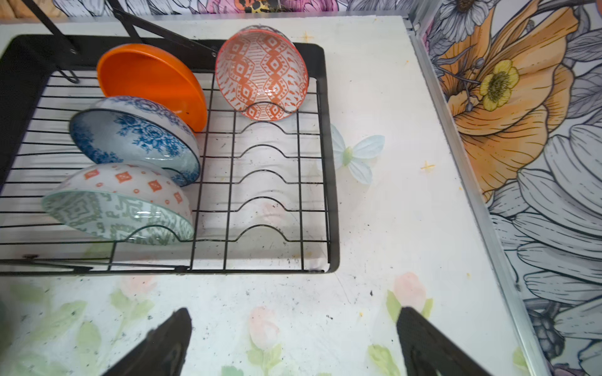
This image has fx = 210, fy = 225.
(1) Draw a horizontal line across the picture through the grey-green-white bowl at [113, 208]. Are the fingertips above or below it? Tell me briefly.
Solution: The fingertips appear below the grey-green-white bowl at [113, 208] in the picture.
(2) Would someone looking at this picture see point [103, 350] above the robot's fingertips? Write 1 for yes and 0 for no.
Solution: 0.
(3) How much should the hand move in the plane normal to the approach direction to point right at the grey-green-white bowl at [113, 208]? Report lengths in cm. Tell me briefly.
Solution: Move 20.2 cm left and 2.8 cm down.
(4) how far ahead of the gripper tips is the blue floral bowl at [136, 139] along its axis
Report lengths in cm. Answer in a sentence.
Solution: The axial distance from the jaws to the blue floral bowl at [136, 139] is 20.7 cm.
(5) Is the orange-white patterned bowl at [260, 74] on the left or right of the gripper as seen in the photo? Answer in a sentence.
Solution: With respect to the fingers, the orange-white patterned bowl at [260, 74] is located on the left.
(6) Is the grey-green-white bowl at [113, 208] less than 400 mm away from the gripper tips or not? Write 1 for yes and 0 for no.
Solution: 1
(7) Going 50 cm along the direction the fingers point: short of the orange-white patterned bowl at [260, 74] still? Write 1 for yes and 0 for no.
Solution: 0
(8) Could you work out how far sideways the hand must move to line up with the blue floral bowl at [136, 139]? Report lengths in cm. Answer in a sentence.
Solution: The side offset from the fingertips to the blue floral bowl at [136, 139] works out to 19.4 cm left.
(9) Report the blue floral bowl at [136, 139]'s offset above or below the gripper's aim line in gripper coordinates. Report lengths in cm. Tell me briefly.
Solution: It's 3.2 cm up in the gripper's frame.
